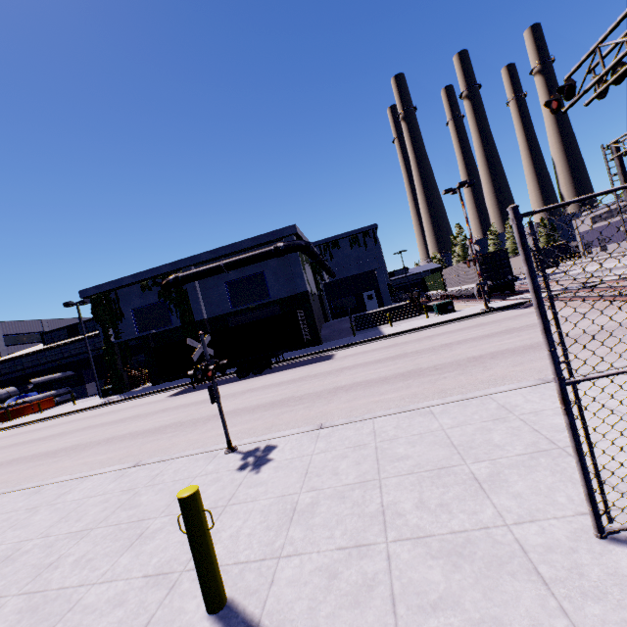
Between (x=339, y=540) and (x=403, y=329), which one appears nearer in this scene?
(x=339, y=540)

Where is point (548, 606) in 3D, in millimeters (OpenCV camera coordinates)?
(1789, 2237, 2391)

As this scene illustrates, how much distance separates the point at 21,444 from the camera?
1788 cm

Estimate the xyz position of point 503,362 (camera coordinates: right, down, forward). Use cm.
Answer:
(584, 152, 966)

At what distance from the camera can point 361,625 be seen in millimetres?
2611

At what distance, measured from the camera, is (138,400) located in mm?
24172

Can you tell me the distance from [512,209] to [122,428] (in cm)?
1732

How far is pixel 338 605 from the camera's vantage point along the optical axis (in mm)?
2840

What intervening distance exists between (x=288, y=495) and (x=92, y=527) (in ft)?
11.9

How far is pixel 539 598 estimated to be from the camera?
247 cm

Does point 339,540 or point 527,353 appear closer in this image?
point 339,540

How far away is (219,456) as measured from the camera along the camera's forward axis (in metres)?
7.29

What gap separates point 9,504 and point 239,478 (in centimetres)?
661

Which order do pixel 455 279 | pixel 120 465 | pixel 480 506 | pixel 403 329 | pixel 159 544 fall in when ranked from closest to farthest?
pixel 480 506 < pixel 159 544 < pixel 120 465 < pixel 403 329 < pixel 455 279

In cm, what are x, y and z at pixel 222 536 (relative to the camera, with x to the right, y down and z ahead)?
(-124, 304, 428)

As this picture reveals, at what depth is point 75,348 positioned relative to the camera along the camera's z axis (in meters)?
42.2

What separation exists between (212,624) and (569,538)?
11.3 feet

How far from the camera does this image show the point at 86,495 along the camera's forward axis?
702 centimetres

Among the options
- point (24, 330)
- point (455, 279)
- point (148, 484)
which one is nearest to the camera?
point (148, 484)

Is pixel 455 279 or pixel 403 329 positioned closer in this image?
pixel 403 329

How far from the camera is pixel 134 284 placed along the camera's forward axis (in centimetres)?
3039

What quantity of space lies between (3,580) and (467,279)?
33.9 metres

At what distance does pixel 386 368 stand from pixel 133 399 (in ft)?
71.0
